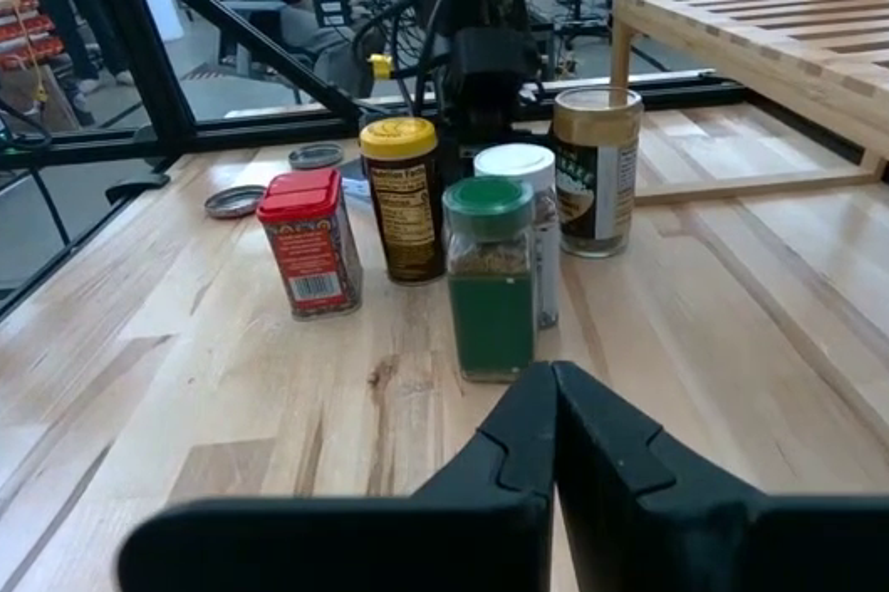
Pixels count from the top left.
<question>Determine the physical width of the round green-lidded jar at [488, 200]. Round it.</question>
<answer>It measures about 4 centimetres.</answer>
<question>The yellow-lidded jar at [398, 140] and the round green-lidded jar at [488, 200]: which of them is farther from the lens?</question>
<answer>It's the yellow-lidded jar.</answer>
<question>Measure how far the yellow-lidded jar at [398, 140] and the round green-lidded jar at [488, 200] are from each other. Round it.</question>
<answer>~10 centimetres</answer>
